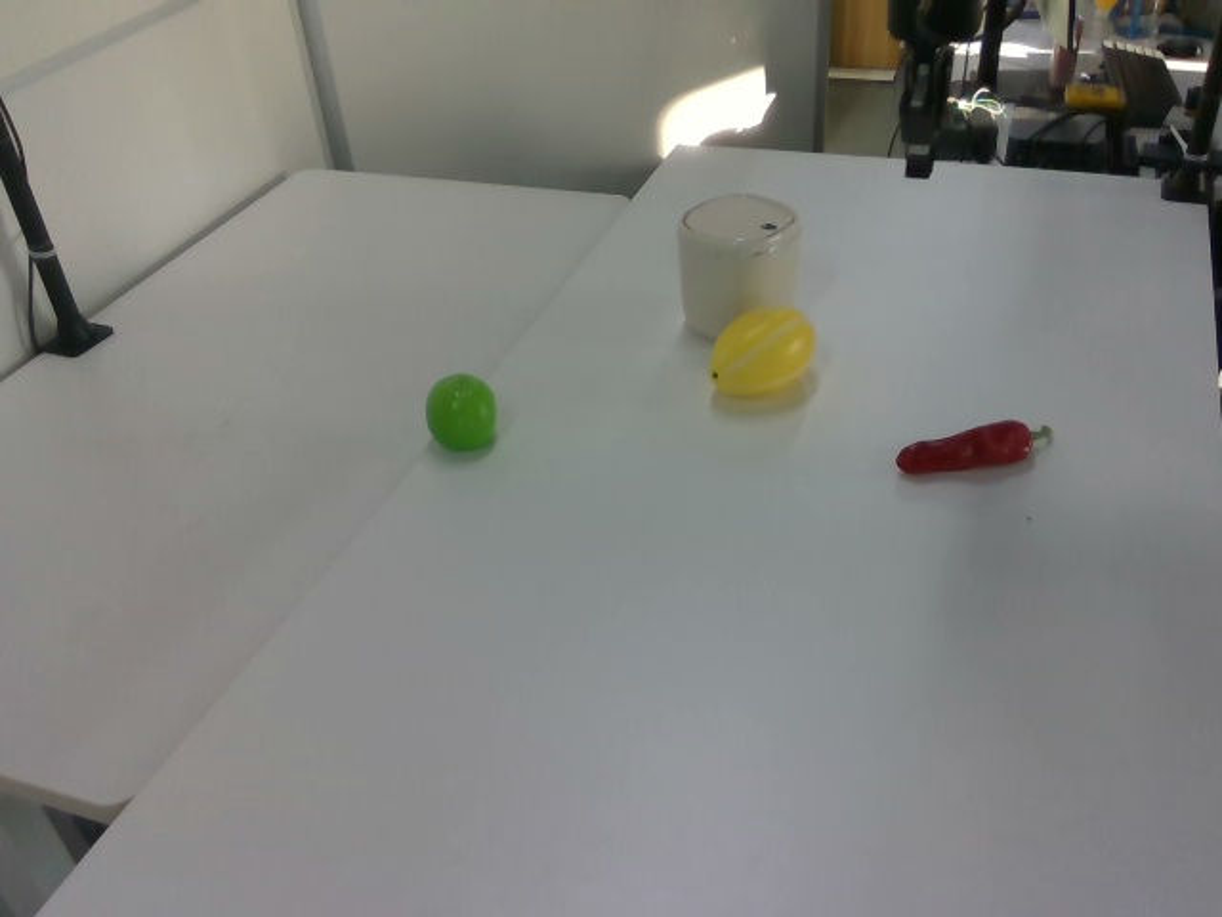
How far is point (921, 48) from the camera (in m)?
0.929
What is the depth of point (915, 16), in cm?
91.6
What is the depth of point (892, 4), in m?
0.930
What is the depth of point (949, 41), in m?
0.922
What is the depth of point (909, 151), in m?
1.009
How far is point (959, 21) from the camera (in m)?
0.915
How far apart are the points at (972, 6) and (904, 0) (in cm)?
5.3
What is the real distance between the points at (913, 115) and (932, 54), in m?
0.048
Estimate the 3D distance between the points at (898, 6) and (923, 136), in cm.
10.9
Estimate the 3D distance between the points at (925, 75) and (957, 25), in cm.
4.4
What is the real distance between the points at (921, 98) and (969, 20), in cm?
6.7
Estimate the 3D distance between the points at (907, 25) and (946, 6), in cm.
3.3
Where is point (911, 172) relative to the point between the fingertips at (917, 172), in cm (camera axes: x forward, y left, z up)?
-1.3, 0.9, -0.3
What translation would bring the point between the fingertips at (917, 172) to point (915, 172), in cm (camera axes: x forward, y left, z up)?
-1.5, 0.6, -0.4
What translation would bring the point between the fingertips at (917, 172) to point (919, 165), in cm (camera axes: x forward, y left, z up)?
-2.2, 0.4, 0.1
